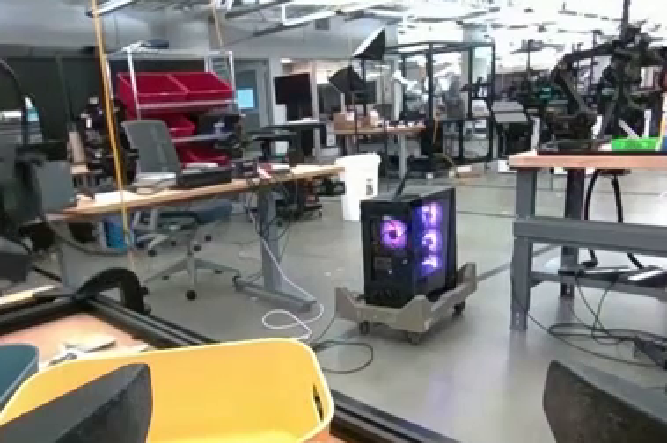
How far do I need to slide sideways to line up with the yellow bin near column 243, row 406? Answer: The horizontal offset in the image from the tool tip to the yellow bin near column 243, row 406 is 4.8 centimeters to the left.
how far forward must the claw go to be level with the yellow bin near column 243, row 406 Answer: The along-axis distance from the fingertips to the yellow bin near column 243, row 406 works out to 29.0 centimeters.
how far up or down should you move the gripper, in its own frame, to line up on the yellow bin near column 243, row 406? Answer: The TCP, moving up or down in the gripper frame to center on the yellow bin near column 243, row 406, needs to go 19.3 centimeters down.
